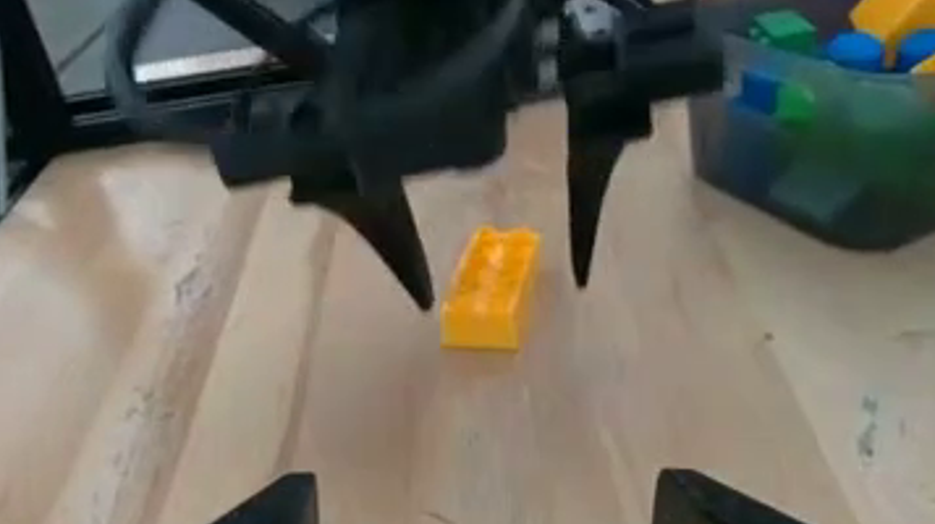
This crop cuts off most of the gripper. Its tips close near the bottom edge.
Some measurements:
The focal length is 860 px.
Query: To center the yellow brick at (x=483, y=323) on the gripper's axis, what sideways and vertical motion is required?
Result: 2.2 cm right, 5.4 cm down
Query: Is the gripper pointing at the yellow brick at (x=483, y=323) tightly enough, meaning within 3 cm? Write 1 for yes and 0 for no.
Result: 0
